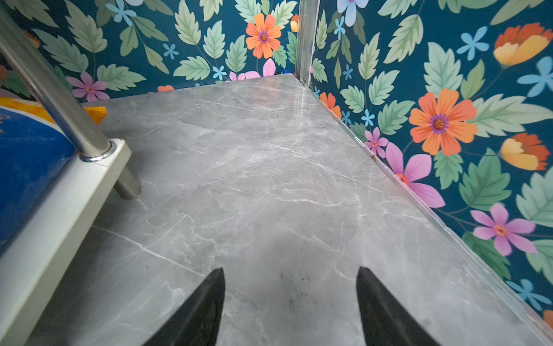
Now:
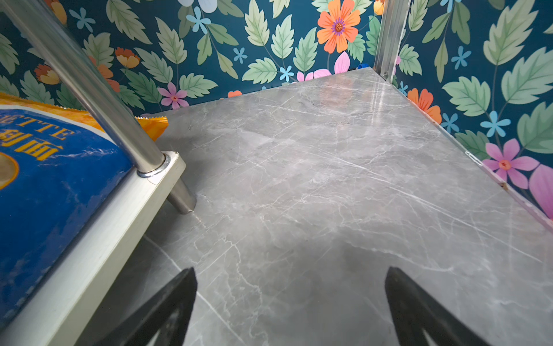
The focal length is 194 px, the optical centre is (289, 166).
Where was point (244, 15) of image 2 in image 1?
[174, 13]
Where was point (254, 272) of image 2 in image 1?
[208, 230]
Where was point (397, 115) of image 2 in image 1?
[311, 111]
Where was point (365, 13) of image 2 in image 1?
[284, 29]
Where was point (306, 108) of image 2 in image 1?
[240, 104]
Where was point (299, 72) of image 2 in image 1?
[231, 72]
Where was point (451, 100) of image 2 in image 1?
[345, 102]
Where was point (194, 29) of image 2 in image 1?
[116, 19]
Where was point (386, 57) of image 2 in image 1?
[303, 66]
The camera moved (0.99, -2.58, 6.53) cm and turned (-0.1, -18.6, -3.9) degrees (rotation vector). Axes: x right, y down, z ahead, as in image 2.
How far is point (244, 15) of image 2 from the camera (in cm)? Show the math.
In image 1: (174, 13)
Lens distortion: small, but non-square pixels can throw off triangulation
Estimated depth ≈ 35.6 cm
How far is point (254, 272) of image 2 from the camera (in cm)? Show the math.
In image 1: (208, 230)
Lens distortion: small, but non-square pixels can throw off triangulation
Estimated depth ≈ 17.7 cm
